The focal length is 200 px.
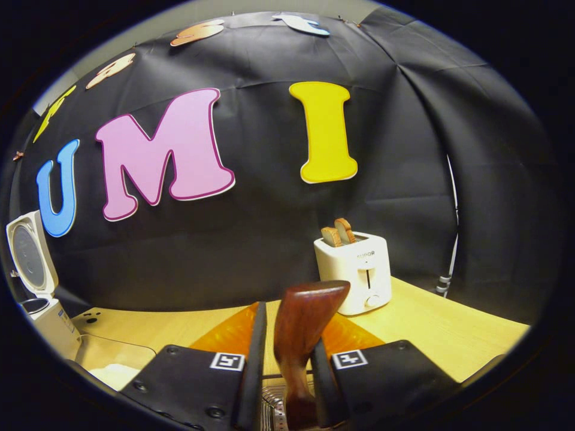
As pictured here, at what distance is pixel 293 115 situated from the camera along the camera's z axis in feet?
1.317

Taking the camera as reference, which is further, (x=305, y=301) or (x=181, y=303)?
(x=181, y=303)

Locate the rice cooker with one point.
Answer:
[44,317]

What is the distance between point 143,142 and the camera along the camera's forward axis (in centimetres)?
32.3

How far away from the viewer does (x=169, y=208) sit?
0.376 m

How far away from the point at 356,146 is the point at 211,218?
42.0cm

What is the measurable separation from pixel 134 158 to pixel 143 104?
0.183 metres

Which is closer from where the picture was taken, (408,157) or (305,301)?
(305,301)

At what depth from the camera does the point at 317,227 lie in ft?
1.617

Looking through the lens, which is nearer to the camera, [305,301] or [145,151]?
[305,301]

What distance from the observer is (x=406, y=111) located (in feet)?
1.400

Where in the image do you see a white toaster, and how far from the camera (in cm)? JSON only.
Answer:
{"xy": [355, 275], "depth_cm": 31.8}

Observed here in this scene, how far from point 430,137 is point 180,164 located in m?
0.716

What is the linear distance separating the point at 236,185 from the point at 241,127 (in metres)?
0.156

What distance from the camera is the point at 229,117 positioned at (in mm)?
376

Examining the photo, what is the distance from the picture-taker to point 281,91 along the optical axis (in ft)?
1.257

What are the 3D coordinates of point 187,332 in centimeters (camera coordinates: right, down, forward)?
(-24.3, 32.4, 33.5)

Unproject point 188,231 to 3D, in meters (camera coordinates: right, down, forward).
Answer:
(-0.232, 0.043, 0.404)

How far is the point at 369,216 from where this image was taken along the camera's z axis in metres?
0.502

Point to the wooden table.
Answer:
[436, 335]
